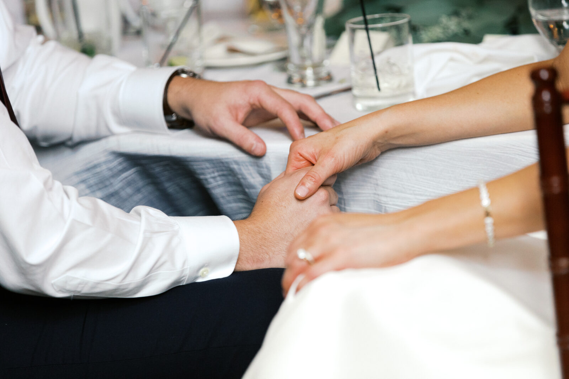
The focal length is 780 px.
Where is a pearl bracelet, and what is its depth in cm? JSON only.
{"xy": [487, 213], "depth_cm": 71.6}
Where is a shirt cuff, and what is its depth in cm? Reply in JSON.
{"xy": [209, 246], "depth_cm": 92.0}
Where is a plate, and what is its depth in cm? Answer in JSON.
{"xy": [243, 59], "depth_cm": 131.9}
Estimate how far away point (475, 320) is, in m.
0.697
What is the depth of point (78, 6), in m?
1.417
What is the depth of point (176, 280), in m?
0.913
